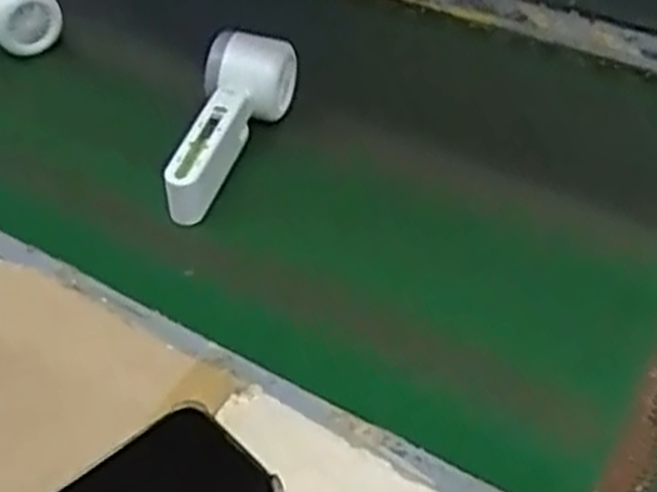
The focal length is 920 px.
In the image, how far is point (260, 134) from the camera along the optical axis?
2.204ft

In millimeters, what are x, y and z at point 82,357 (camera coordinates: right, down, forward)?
(-138, 63, 506)

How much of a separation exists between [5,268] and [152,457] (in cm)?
17.7

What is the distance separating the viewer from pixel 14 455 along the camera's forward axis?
46.3cm

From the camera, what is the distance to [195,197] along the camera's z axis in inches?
23.88

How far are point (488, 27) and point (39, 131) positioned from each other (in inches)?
15.64

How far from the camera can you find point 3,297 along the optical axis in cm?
54.5

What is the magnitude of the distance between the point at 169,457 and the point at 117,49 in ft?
1.431

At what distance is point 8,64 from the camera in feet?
2.470

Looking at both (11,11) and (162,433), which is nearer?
(162,433)

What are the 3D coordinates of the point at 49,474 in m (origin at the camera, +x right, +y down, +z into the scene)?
(-0.138, 0.113, 0.446)

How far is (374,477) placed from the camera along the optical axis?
448 mm

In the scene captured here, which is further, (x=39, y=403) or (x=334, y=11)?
(x=334, y=11)

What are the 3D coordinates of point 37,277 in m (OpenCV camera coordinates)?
(-0.175, 0.019, 0.544)

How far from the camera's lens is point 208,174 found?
0.611m

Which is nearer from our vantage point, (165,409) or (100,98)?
(165,409)

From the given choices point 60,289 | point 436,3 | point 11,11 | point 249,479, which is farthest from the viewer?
point 436,3

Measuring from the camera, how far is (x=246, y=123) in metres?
0.660

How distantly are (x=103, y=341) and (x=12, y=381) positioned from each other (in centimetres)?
5.4

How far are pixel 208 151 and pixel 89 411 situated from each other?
0.204 m

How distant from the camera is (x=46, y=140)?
2.508ft

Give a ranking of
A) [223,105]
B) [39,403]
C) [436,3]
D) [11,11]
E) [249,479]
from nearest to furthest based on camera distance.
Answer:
[249,479] < [39,403] < [223,105] < [11,11] < [436,3]

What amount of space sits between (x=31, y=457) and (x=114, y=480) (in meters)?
0.050
